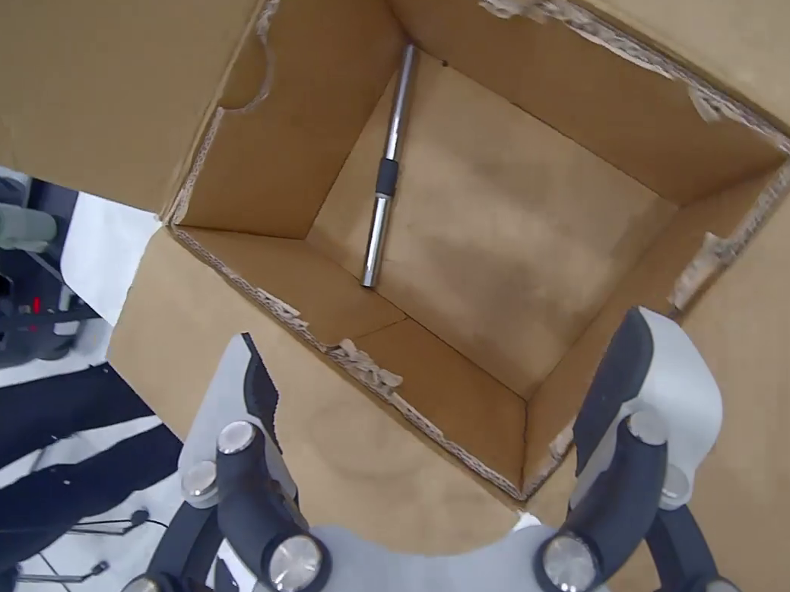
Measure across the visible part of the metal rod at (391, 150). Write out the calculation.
True size: about 23.7 cm
Endpoints: (370, 287), (408, 44)
Size in the image = sqrt((408 - 370)^2 + (287 - 44)^2) = 246 px
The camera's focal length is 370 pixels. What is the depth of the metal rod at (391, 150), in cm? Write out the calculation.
Depth = focal length * true size / size in the image = 370 * 23.7 / 246 = 35.6 cm
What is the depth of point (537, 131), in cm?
32.7
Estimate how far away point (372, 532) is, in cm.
23.2
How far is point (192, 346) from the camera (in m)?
0.255
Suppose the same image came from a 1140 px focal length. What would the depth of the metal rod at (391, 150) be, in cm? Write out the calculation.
Depth = focal length * true size / size in the image = 1140 * 23.7 / 246 = 109.8 cm
